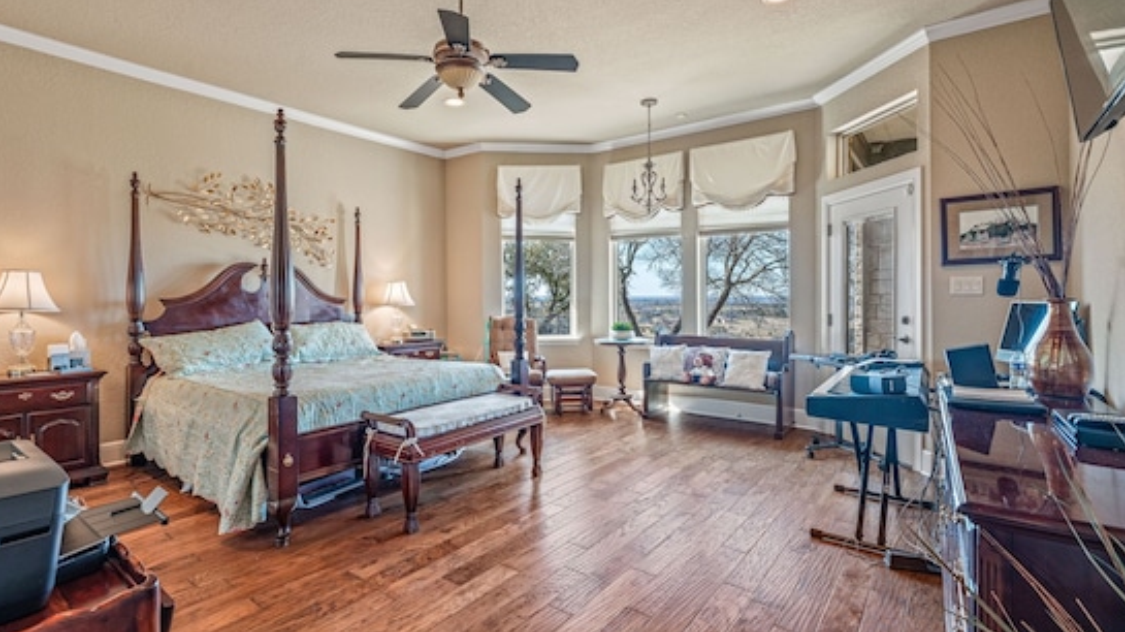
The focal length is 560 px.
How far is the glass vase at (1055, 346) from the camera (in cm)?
193.8
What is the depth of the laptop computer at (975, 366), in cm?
237.1
